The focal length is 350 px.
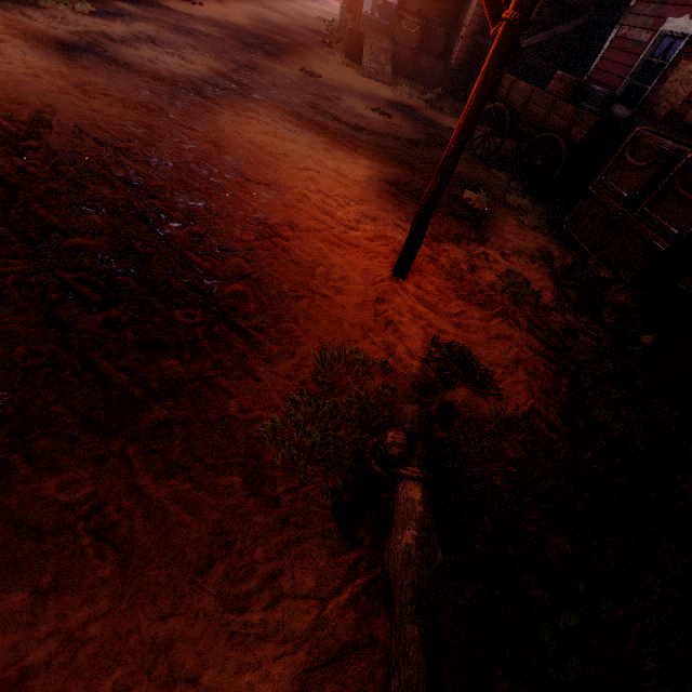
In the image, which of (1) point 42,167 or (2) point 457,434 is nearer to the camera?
(2) point 457,434

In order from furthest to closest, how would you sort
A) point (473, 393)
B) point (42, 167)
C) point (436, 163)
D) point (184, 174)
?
point (436, 163) > point (184, 174) > point (42, 167) > point (473, 393)

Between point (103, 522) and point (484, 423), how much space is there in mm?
2631

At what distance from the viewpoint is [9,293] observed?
8.21 ft

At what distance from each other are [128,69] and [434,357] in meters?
7.69

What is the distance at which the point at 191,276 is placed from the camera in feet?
10.3

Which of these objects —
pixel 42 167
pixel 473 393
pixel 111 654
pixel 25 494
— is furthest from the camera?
pixel 42 167

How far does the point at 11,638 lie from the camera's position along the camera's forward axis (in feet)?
4.66

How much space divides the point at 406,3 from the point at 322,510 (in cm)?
1752

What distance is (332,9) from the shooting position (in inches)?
1169

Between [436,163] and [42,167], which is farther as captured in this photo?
[436,163]

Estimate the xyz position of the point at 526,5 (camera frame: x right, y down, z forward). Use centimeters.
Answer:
(123, -232, 236)

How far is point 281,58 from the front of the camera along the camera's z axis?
10.5 meters

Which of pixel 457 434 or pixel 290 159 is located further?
pixel 290 159

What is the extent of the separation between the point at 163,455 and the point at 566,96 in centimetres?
951

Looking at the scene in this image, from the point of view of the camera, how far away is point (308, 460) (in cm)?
215

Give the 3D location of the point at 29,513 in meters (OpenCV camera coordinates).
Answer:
(-1.56, 0.82, 1.71)

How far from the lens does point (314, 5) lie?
26844 mm

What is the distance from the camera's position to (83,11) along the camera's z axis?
806cm

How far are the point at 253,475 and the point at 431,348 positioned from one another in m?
2.00

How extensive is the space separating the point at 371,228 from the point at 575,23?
36.2 feet

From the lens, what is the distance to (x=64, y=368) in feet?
7.36

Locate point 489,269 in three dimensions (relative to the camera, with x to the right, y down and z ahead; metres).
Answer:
(1.98, -1.05, 4.79)
